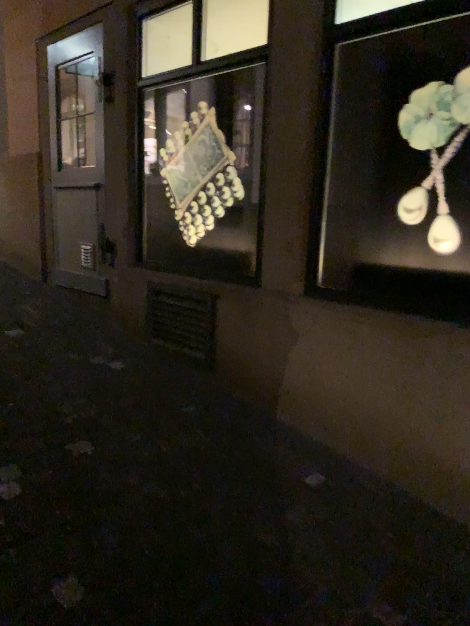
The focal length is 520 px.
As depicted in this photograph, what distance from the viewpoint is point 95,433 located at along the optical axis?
2369 millimetres

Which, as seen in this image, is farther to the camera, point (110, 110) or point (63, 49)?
point (63, 49)

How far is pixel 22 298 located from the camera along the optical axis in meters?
4.14

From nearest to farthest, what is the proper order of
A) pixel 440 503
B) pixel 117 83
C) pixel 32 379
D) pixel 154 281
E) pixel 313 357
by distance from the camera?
pixel 440 503, pixel 313 357, pixel 32 379, pixel 154 281, pixel 117 83

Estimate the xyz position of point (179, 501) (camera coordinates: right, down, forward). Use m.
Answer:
(-0.21, 0.74, 1.95)

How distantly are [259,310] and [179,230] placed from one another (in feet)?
2.84

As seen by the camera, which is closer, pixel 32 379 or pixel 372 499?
pixel 372 499

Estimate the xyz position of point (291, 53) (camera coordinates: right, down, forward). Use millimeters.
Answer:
(270, -1191, 2438)

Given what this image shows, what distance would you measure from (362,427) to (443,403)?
0.41 m

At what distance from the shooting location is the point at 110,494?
1.95 meters

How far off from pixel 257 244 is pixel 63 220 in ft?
7.34

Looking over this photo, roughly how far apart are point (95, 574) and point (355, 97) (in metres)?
2.13

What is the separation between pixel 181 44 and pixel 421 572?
2.96 meters

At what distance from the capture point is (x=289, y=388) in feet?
8.57

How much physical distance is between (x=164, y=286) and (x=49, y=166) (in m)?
1.85

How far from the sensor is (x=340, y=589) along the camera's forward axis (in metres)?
1.62

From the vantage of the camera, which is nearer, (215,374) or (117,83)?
(215,374)

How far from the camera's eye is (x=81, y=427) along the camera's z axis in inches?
94.2

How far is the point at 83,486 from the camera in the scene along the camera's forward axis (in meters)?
1.98

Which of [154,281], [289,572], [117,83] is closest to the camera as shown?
[289,572]

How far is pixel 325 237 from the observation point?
8.07ft

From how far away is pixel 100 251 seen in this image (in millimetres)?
3959

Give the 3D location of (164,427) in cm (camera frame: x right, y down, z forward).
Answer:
(-34, 58, 248)
